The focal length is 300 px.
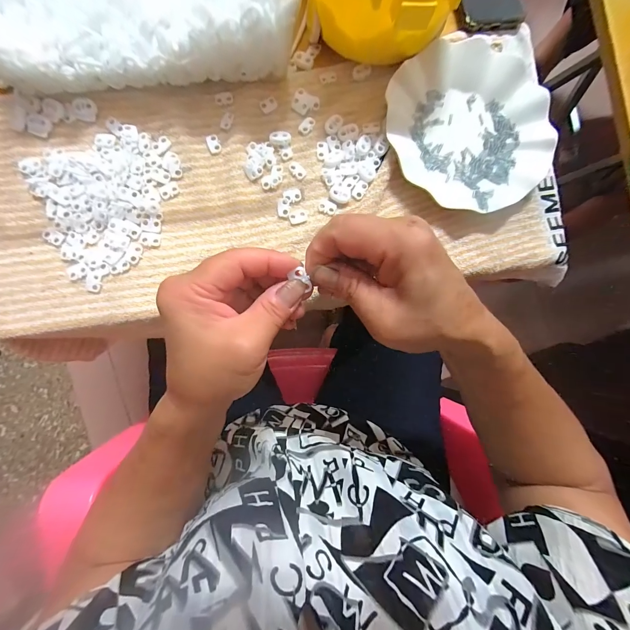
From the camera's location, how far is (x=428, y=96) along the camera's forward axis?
32.9 centimetres

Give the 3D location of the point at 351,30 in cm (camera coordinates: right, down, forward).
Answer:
(3.4, -26.9, 28.1)

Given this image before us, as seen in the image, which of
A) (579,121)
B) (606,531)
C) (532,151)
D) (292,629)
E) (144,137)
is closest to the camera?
(292,629)

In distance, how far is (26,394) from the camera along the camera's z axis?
740 millimetres

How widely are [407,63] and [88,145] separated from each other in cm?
33.1

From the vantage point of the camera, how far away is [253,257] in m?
0.170

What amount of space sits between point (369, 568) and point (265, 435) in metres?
0.129

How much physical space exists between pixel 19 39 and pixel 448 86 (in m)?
0.410

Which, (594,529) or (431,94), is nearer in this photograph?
(594,529)

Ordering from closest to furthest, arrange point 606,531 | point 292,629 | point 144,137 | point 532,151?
point 292,629 → point 606,531 → point 144,137 → point 532,151

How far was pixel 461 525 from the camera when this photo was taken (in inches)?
7.54

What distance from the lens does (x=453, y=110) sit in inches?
13.17

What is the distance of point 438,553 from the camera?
170 mm

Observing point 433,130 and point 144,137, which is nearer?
point 144,137

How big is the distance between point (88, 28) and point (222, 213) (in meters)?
0.183

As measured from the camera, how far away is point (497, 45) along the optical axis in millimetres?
336

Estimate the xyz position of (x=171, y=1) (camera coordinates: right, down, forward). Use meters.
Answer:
(-0.129, -0.281, 0.267)

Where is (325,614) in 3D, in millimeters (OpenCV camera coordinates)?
(5, 147, 146)

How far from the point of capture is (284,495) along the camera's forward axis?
20.4 centimetres

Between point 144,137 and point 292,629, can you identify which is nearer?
point 292,629

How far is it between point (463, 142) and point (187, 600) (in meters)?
0.452

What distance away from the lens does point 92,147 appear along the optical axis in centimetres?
29.0

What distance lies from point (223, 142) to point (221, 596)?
0.361m
